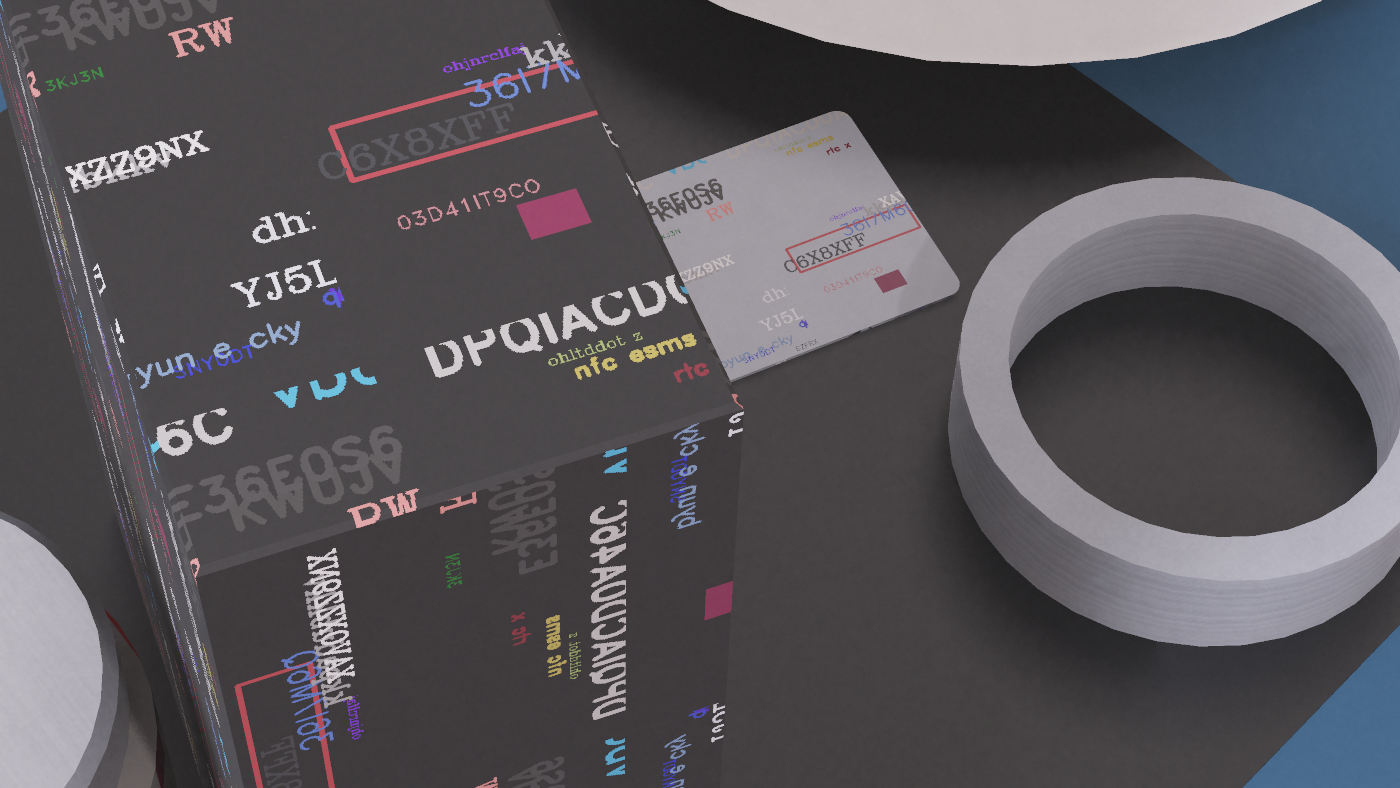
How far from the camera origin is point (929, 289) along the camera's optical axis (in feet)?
1.953

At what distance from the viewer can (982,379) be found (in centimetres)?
55.4

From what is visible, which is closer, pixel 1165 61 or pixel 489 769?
pixel 489 769

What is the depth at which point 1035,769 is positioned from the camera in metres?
0.534

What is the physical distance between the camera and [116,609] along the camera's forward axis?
21.59 inches

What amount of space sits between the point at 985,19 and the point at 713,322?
92mm

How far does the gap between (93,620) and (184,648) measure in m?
0.015

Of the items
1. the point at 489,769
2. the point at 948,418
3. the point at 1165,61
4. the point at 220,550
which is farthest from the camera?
the point at 1165,61

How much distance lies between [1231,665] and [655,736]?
197 millimetres

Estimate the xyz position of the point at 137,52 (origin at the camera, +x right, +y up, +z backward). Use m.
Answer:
(-0.068, 0.041, -0.352)

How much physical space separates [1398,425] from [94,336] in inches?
10.70

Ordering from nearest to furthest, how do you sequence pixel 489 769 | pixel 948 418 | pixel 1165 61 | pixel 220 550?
pixel 220 550, pixel 489 769, pixel 948 418, pixel 1165 61

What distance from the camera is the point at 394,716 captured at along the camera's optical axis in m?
0.351

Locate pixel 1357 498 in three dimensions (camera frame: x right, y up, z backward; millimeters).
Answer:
(123, -20, -541)

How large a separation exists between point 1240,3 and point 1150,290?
6.9cm

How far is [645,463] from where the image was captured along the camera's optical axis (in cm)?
32.6

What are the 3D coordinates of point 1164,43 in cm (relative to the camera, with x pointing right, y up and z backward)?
(9.8, 7.4, -60.9)

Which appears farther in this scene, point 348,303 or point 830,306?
point 830,306

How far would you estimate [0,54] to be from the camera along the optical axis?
419 millimetres

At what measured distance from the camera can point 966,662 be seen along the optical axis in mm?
546

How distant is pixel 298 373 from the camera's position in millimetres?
325
